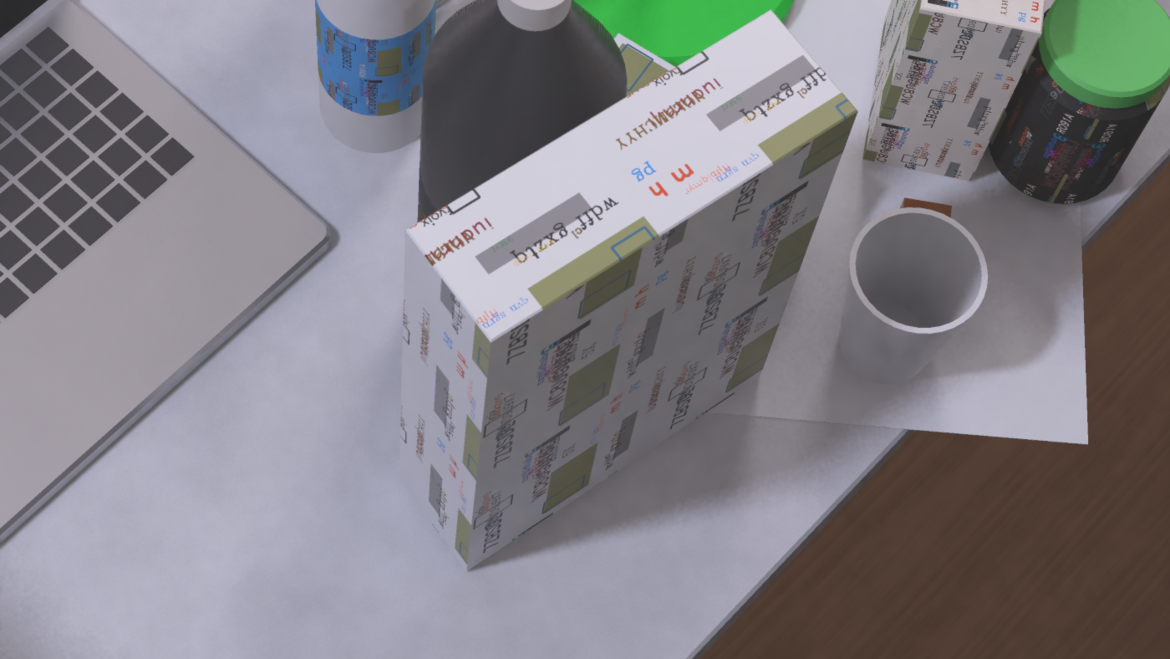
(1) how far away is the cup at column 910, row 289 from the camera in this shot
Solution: Roughly 123 centimeters from the viewpoint.
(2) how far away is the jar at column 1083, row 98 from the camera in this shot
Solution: Roughly 118 centimeters from the viewpoint.
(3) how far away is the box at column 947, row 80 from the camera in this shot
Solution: Roughly 120 centimeters from the viewpoint.
